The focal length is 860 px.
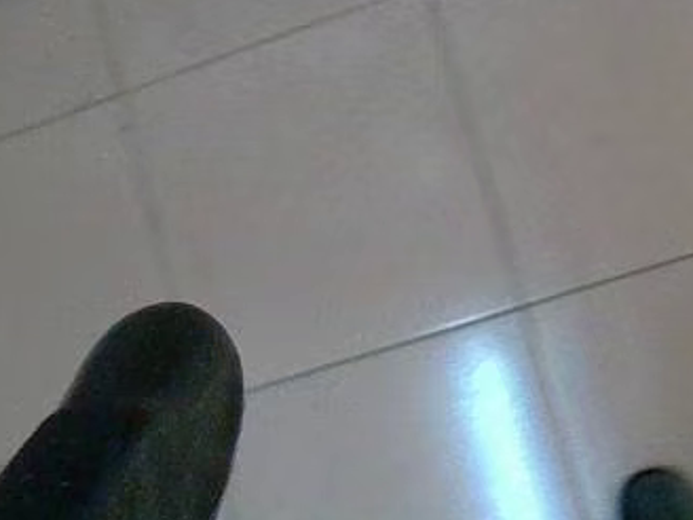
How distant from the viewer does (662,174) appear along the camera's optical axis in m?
0.672

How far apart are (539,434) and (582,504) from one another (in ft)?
0.213

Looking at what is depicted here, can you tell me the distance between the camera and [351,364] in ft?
2.384

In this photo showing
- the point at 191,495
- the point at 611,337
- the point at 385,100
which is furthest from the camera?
the point at 385,100

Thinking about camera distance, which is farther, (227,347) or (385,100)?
(385,100)

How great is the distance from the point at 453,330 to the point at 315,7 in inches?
12.35

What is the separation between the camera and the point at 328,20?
2.538 ft

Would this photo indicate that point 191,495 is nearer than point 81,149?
Yes

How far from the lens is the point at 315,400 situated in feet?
2.397

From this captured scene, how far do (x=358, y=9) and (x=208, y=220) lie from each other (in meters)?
0.229

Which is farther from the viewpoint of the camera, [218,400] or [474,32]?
[474,32]

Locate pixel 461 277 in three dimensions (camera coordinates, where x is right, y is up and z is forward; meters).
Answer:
(0.097, -0.015, 0.709)

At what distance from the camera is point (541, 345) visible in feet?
2.235

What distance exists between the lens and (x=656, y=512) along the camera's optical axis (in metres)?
0.612

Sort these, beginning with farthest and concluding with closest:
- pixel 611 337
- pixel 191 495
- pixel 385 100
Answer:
1. pixel 385 100
2. pixel 611 337
3. pixel 191 495

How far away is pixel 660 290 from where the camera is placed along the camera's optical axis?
66.0 cm

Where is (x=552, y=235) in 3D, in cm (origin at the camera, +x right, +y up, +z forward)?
(17.0, 2.0, 69.1)

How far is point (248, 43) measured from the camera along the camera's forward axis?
2.608 feet

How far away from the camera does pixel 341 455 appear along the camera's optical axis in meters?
0.716

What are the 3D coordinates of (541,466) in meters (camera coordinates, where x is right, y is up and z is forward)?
(0.158, -0.167, 0.665)

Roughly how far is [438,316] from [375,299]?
57 mm

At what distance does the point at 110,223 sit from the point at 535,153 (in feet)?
1.291

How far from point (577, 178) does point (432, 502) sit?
0.294 metres
